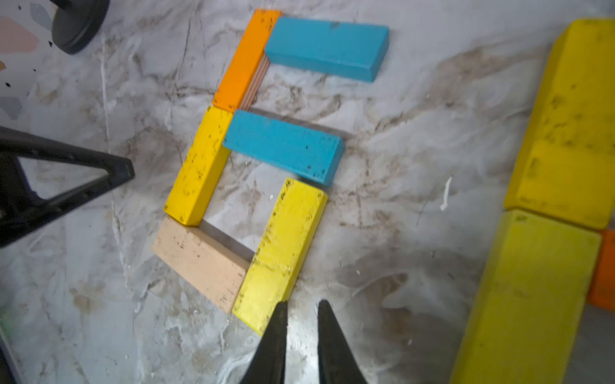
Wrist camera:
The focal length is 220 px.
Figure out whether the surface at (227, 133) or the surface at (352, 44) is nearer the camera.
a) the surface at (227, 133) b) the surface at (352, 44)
b) the surface at (352, 44)
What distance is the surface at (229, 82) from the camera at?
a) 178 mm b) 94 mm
a) 178 mm
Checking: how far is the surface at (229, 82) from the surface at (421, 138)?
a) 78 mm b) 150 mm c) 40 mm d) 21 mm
b) 150 mm
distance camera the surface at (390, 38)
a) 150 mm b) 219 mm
a) 150 mm
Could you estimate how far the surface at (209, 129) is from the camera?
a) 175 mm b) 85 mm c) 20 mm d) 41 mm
a) 175 mm
